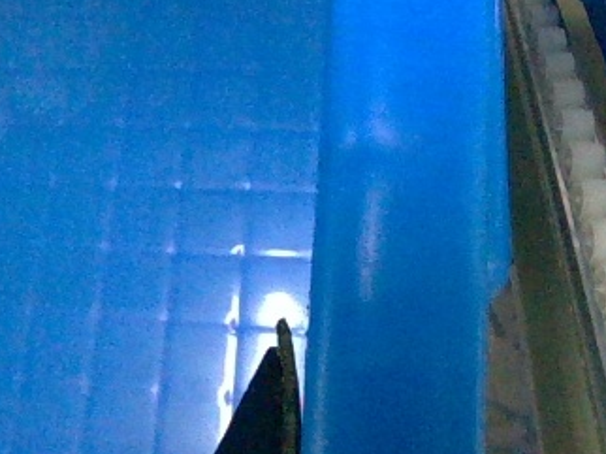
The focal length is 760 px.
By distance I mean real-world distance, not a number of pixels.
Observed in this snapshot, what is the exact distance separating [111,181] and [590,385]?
0.28 meters

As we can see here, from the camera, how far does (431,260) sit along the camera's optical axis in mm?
67

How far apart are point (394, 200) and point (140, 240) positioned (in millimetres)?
178

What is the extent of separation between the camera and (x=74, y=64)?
0.847 feet

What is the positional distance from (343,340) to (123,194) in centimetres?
18.6

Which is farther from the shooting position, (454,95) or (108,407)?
(108,407)

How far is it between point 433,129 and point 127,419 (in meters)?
0.18

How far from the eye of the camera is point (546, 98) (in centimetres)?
54.3

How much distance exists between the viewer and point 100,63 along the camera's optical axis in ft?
0.85

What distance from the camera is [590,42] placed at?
0.57 m

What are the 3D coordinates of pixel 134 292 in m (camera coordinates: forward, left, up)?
(0.230, 0.052, -0.020)

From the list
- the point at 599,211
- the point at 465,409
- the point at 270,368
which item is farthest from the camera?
the point at 599,211

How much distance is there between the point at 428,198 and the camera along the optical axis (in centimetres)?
6.8

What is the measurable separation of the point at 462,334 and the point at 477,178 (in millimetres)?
14

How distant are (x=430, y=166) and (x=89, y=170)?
193mm

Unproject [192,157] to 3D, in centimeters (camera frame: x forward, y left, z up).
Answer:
(24.7, 3.7, 2.3)

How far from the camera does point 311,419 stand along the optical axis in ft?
0.22

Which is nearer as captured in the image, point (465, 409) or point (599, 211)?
point (465, 409)

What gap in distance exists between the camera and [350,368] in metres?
0.07

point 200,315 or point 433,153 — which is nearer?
point 433,153

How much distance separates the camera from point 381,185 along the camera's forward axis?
69 mm

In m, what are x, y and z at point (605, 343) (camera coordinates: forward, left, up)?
(0.406, -0.157, -0.061)

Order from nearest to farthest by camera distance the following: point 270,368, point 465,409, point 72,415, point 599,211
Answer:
point 465,409, point 270,368, point 72,415, point 599,211
